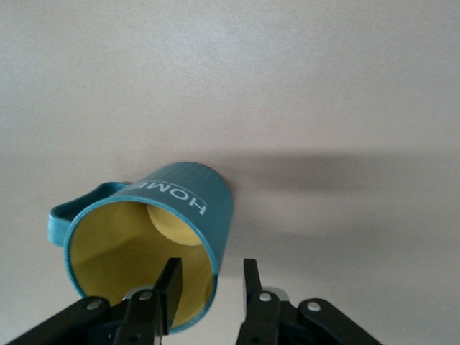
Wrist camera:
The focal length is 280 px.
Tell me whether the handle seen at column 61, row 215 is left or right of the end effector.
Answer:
left
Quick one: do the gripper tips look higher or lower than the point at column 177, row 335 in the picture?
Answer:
higher
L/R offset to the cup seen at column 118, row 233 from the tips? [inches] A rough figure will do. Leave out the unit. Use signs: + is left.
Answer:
3
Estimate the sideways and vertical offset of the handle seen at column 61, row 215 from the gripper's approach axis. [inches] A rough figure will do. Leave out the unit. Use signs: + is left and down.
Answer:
4, -1
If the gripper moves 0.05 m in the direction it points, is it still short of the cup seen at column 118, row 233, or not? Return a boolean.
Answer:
false
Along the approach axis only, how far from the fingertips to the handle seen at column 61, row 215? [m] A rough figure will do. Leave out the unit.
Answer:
0.03
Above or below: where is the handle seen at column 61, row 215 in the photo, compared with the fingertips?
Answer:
above
